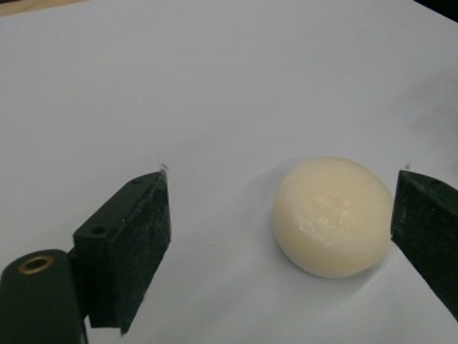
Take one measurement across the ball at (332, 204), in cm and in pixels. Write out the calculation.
Actual size ≈ 6.6 cm
Edge pixels: (327, 277), (336, 158)
Size in the image = √((336 - 327)² + (277 - 158)²) = 119 px
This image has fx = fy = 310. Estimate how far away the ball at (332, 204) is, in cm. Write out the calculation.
Distance from the camera = focal length × actual size / size in the image = 310 × 6.6 / 119 = 17.2 cm
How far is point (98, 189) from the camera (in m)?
0.192
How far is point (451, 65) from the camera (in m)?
0.326
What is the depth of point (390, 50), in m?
0.330
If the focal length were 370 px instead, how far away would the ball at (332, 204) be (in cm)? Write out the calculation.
Distance from the camera = focal length × actual size / size in the image = 370 × 6.6 / 119 = 20.5 cm
